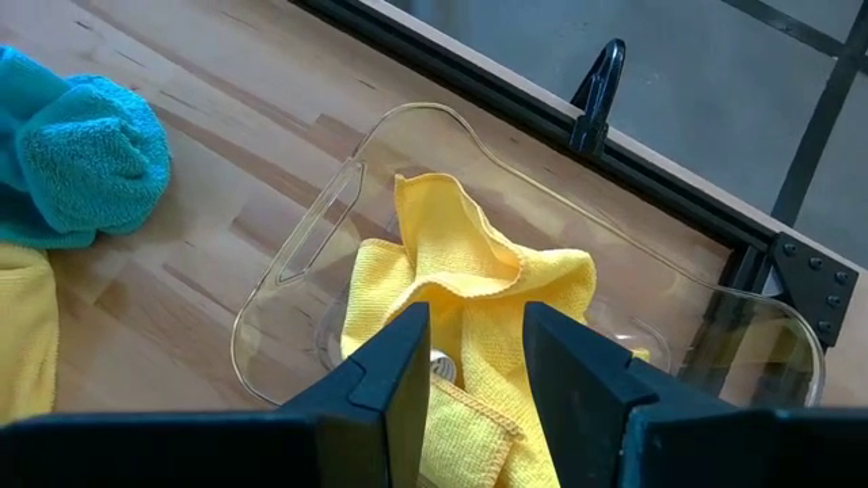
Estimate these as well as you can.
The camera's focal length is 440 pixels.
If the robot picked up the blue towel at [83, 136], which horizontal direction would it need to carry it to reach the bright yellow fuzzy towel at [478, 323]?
Right.

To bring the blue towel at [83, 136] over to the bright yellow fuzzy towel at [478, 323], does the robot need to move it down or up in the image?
Down.

